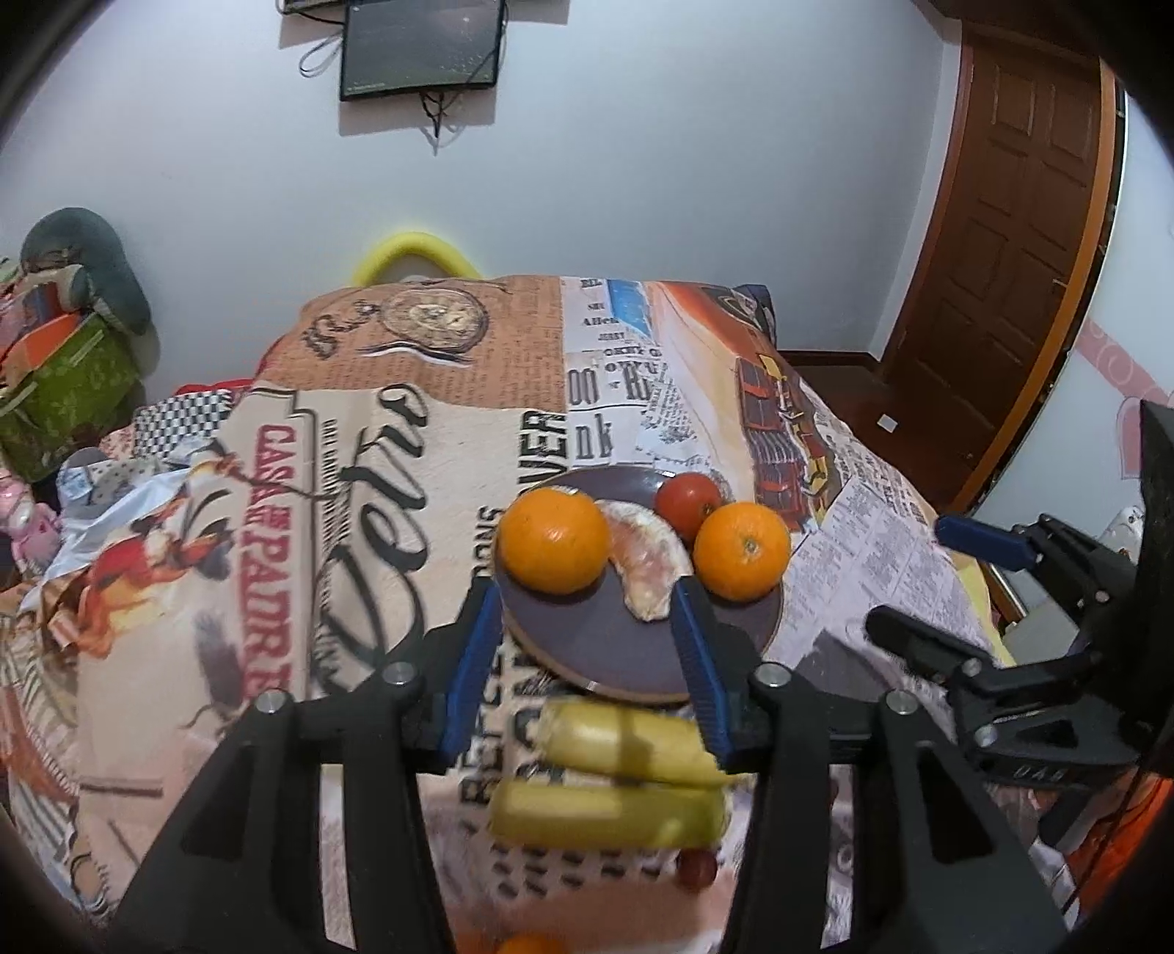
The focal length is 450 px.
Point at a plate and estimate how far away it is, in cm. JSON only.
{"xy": [585, 637], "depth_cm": 25.3}
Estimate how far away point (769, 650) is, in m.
0.261
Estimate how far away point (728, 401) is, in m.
0.448
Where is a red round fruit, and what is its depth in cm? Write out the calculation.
Position in the image: (687, 498)
Opposite edges: (668, 522), (711, 480)
Apparent size = √((711 - 668)² + (522 - 480)²) = 60 px
Physical size ≈ 4.3 cm
Distance = focal length · physical size / apparent size = 450 · 4.3 / 60 = 32.2 cm
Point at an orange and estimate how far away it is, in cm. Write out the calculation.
Position in the image: (743, 541)
Opposite edges: (719, 596), (764, 506)
Apparent size = √((764 - 719)² + (596 - 506)²) = 101 px
Physical size ≈ 6.4 cm
Distance = focal length · physical size / apparent size = 450 · 6.4 / 101 = 28.5 cm
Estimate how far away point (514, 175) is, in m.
1.027
